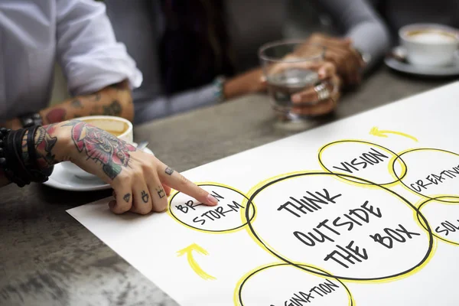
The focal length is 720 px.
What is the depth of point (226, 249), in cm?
65.1
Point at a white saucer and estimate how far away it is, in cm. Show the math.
Pixel: (76, 181)
Edges: (44, 184), (152, 154)
Apparent span = sqrt((152 - 44)**2 + (184 - 154)**2) = 112 px
True span ~ 11.6 cm
Distance = focal length * true span / apparent span = 720 * 11.6 / 112 = 74.6 cm
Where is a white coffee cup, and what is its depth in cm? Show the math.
Pixel: (108, 126)
Edges: (69, 174), (122, 118)
Apparent span = sqrt((122 - 69)**2 + (174 - 118)**2) = 77 px
True span ~ 8.5 cm
Distance = focal length * true span / apparent span = 720 * 8.5 / 77 = 79.5 cm
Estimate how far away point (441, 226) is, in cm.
67.4
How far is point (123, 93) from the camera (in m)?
0.945
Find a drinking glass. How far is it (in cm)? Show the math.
Pixel: (290, 73)
Edges: (284, 118), (294, 40)
Apparent span = sqrt((294 - 284)**2 + (118 - 40)**2) = 79 px
True span ~ 10.0 cm
Distance = focal length * true span / apparent span = 720 * 10.0 / 79 = 91.1 cm
